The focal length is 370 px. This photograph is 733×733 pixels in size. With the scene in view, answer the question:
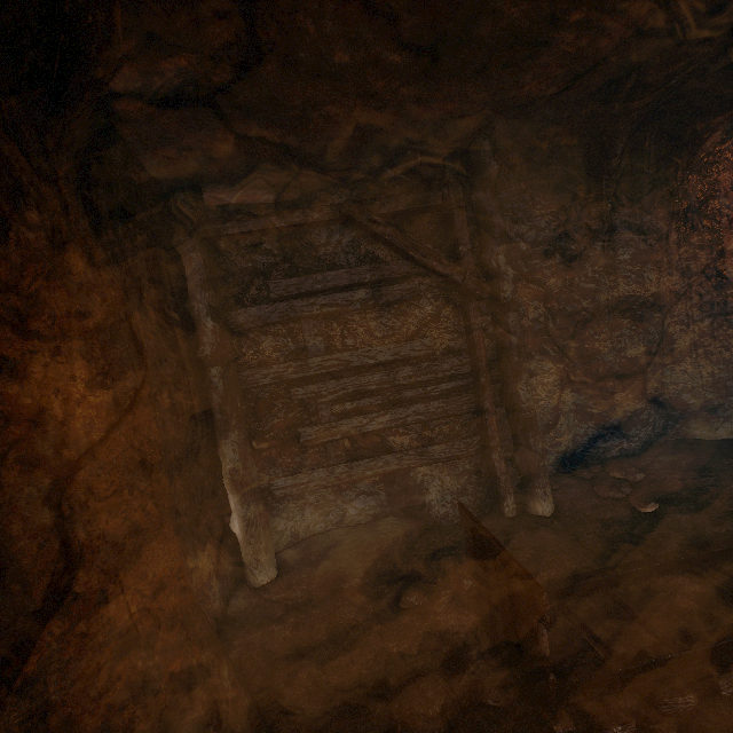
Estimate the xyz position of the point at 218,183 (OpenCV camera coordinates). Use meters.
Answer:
(-1.71, -2.10, 4.21)

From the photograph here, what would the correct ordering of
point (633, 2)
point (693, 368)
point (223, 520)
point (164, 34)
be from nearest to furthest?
1. point (164, 34)
2. point (633, 2)
3. point (223, 520)
4. point (693, 368)

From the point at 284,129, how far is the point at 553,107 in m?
2.93

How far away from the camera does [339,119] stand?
3395 mm

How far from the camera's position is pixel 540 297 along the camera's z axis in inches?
203

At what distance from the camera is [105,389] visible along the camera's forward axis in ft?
6.70

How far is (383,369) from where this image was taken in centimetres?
461

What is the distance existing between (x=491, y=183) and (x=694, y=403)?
4.83m

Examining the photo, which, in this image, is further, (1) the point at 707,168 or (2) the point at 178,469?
(1) the point at 707,168

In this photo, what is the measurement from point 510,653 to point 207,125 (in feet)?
15.1

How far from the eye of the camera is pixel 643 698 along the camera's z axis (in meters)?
2.08

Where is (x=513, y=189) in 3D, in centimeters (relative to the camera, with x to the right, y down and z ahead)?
(198, -238, 494)

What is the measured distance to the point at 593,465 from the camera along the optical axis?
537cm

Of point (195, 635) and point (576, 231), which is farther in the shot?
point (576, 231)

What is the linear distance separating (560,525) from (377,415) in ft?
7.99

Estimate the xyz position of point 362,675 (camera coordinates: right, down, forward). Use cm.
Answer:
(-3, 220, 262)

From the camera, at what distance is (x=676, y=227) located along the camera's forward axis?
5.34 metres

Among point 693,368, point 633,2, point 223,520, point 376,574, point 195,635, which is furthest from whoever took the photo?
point 693,368

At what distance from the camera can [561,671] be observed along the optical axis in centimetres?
213

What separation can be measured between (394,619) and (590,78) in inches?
211

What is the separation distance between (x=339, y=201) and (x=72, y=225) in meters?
3.54

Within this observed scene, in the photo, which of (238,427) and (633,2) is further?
(238,427)

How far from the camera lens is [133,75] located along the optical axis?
2588mm
